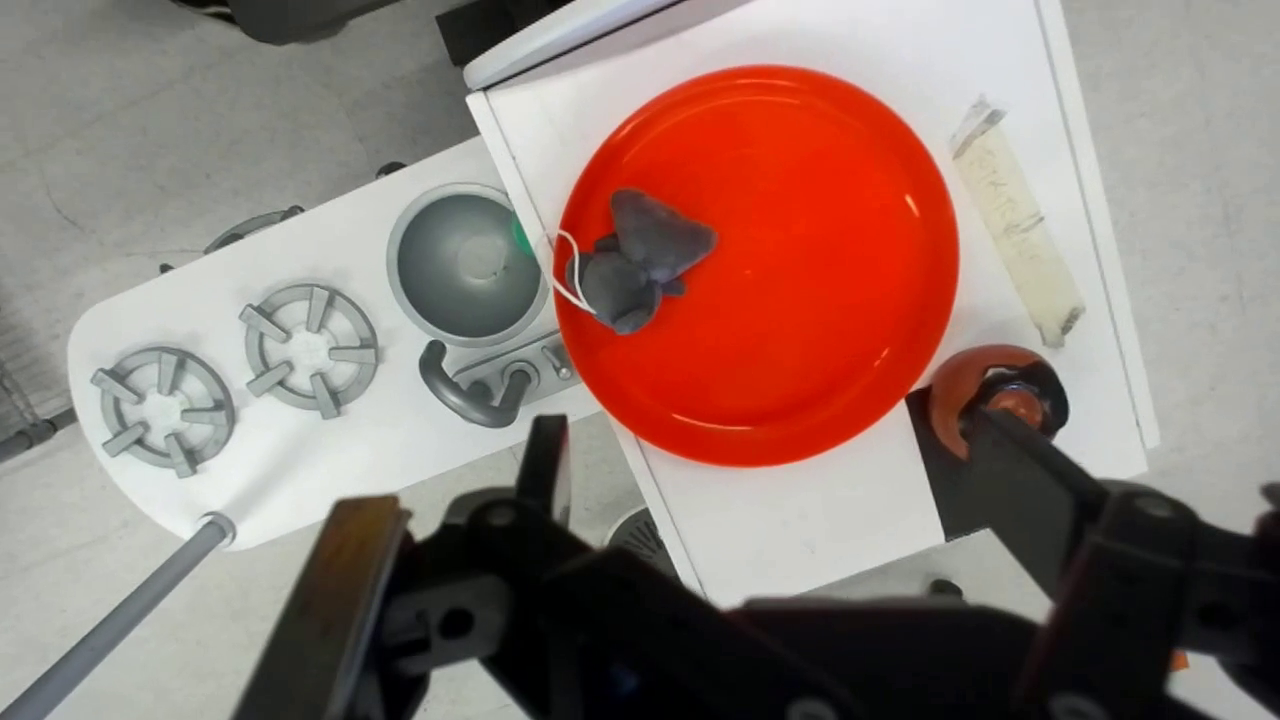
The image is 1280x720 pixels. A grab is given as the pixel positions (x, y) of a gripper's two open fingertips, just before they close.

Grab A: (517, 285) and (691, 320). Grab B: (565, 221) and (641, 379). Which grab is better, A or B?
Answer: A

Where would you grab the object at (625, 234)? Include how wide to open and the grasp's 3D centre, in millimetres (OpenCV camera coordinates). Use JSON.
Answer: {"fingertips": [[583, 129], [710, 275]], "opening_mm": 87, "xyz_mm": [5, -71, 334]}

